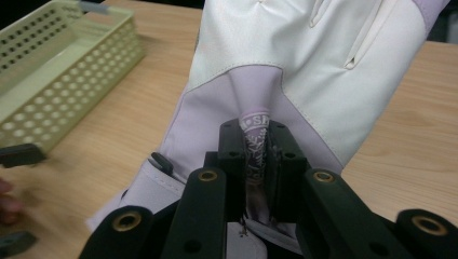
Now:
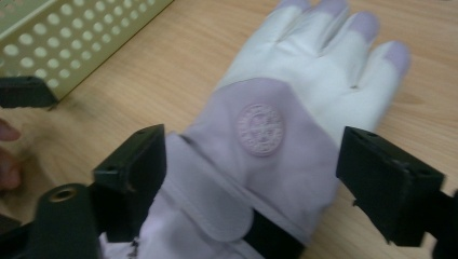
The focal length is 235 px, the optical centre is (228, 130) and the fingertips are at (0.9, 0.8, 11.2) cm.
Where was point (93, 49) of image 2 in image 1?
[68, 115]
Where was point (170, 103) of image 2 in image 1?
[131, 148]
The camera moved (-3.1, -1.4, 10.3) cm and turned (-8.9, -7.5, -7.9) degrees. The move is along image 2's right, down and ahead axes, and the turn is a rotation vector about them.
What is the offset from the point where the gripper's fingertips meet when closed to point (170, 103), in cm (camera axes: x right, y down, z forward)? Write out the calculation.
In image 1: (131, 148)
Lens distortion: small
Corrected for the turn = (131, 148) rotated by (8.9, 7.5, 7.9) degrees = (166, 101)
Shift in x = 166 − 170 = -4 px, too small to triangulate
Depth by eye ≈ 23.7 cm
Right of the camera = (x − centre x) × depth ÷ focal length = (170 − 228) × 23.7 ÷ 235 = -5.8 cm
Down from the camera = (y − centre y) × depth ÷ focal length = (103 − 130) × 23.7 ÷ 235 = -2.7 cm
Offset = (right, down, depth) − fingertips = (-5.8, -2.7, 23.7) − (0.9, 0.8, 11.2) = (-6.7, -3.5, 12.5) cm
Between the fingers? no
